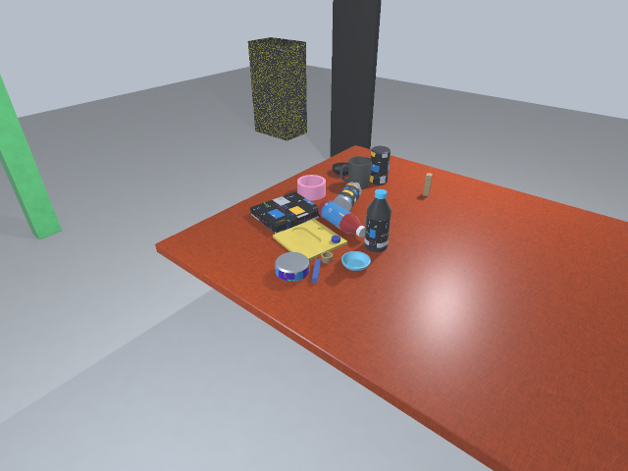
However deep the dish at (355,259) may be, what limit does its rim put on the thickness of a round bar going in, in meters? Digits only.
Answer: 0.07
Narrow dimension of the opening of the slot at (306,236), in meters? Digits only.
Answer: 0.05
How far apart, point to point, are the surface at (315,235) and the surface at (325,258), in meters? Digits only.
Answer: 0.13
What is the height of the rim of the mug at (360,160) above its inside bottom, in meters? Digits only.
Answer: 0.09
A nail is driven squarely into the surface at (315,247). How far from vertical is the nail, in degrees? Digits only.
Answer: 5
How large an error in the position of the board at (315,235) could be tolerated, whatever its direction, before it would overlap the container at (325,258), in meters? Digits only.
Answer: 0.01
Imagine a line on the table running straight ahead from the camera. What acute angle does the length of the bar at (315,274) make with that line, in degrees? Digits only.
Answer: 6
